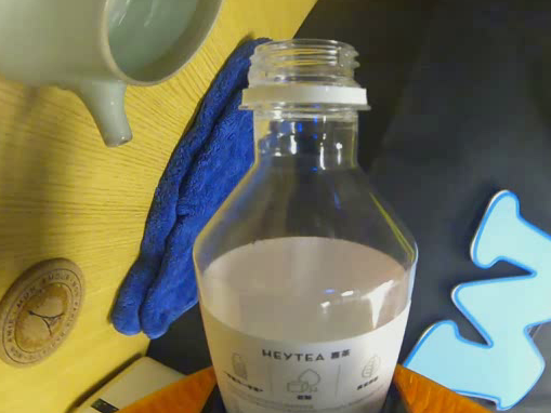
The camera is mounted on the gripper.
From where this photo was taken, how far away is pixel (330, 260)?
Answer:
Around 7.4 centimetres.
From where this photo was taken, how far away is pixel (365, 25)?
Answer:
Around 45.1 centimetres.
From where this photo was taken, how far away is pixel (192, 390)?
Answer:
Around 11.0 centimetres.
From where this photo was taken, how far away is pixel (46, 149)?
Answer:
Around 16.8 centimetres.
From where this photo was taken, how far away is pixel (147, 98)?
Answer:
Around 24.3 centimetres.
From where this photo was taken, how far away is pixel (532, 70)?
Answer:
Around 40.8 centimetres.
